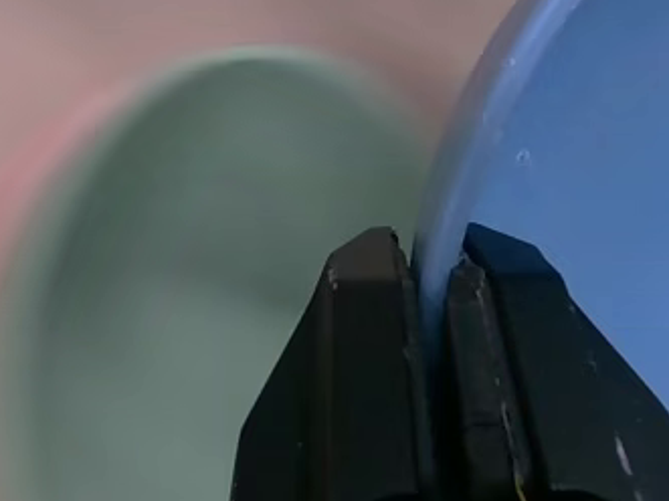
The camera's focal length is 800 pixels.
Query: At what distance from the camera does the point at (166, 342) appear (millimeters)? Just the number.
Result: 201
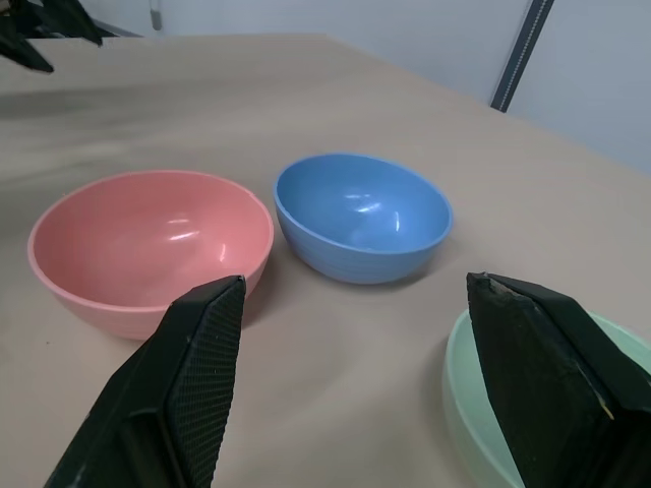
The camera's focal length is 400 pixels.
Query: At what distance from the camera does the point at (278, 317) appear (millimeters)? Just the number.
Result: 250
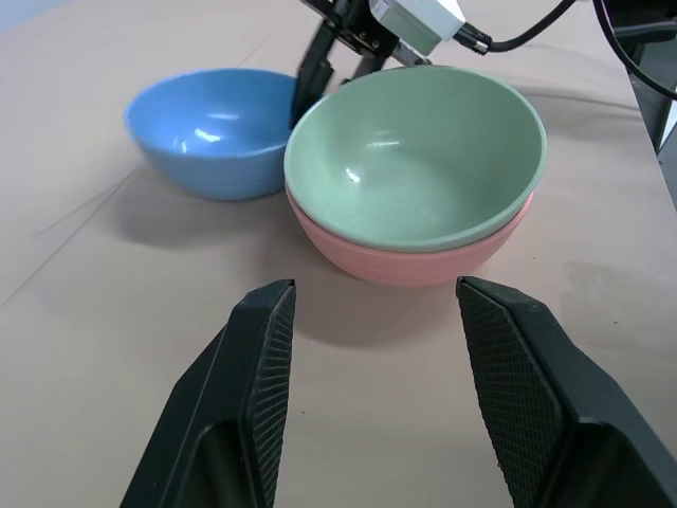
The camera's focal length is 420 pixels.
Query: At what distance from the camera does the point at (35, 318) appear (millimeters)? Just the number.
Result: 249
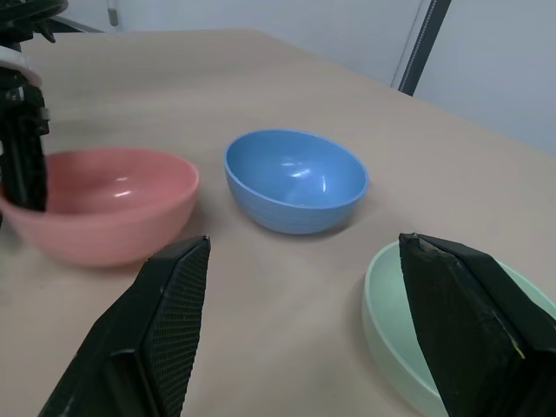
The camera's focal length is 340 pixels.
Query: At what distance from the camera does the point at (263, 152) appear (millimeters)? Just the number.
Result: 345
